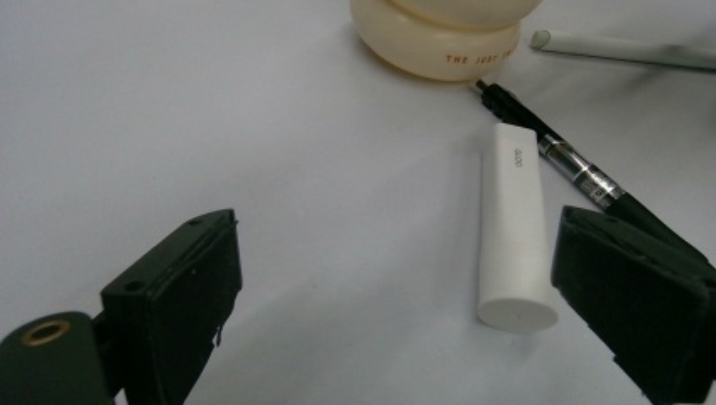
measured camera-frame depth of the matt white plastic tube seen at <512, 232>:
12.9cm
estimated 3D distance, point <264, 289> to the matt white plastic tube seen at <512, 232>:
9.0cm
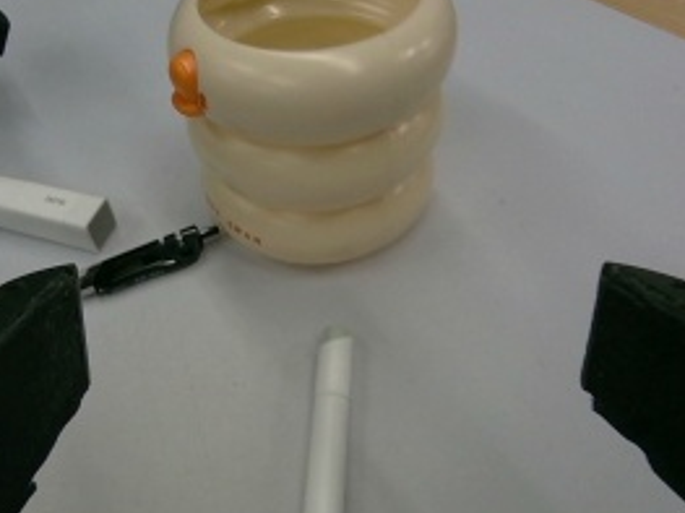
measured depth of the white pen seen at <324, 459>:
18.9cm
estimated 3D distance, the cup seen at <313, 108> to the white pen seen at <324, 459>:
11.4cm
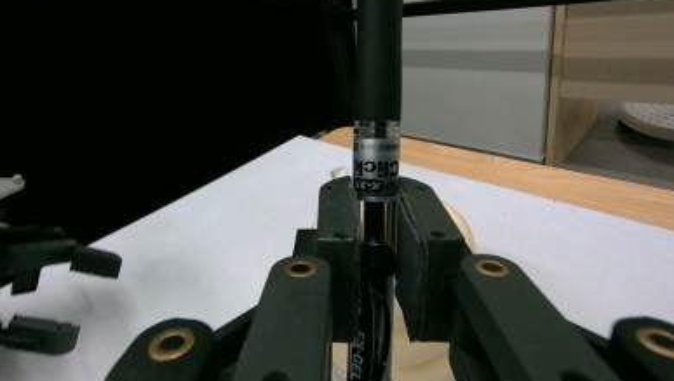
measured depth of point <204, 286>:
36.0cm
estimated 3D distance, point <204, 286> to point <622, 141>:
190.9cm
